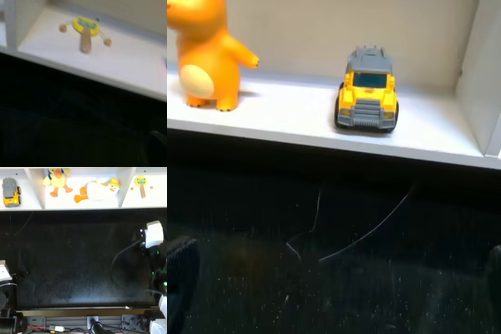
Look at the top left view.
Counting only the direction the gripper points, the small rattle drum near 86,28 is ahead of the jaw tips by 21.0 centimetres.
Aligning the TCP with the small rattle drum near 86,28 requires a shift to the right.
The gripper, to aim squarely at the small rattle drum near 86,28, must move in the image up.
